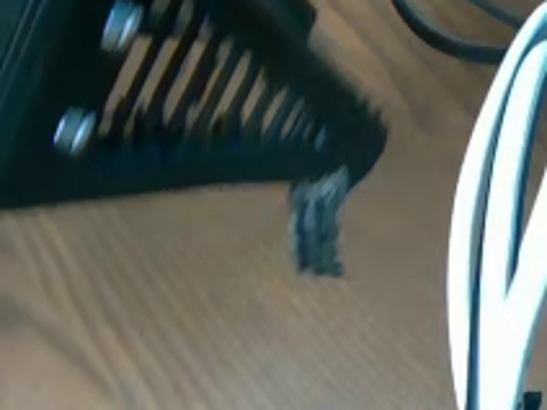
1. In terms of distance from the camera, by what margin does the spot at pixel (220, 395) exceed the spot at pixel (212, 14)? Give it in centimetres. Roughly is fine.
21 cm.
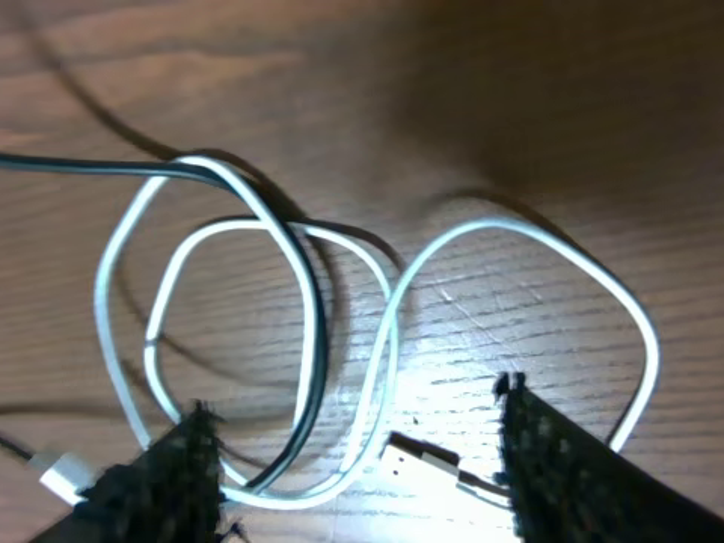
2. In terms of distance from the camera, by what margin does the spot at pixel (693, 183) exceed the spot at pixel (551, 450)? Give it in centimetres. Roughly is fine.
6 cm.
